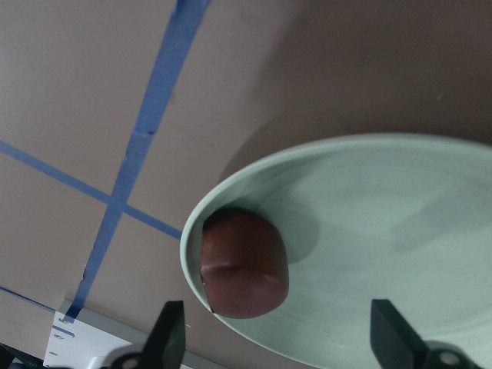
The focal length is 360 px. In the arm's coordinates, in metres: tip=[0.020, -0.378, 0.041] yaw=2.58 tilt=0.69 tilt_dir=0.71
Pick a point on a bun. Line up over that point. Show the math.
Bun: at (244, 264)
Spot straight below the gripper: (279, 293)
Error right in the image ≈ -0.016 m
Error up in the image ≈ 0.022 m
Image right, in the arm's axes = (cos(yaw), sin(yaw)) = (cos(2.58), sin(2.58)) = (-0.846, 0.533)
Image up, in the arm's axes = (-sin(yaw), cos(yaw)) = (-0.533, -0.846)
Move = error right × image right + error up × image up = -0.016 × (-0.846, 0.533) + 0.022 × (-0.533, -0.846) = (0.002, -0.027) m
Goal = tip + move = (0.020, -0.378) + (0.002, -0.027) = (0.022, -0.405) m
Distance to move = √(0.002² + (-0.027)²) = 0.027 m
Lined up already (within 0.02 m)? 0.027 ≥ 0.02, so no
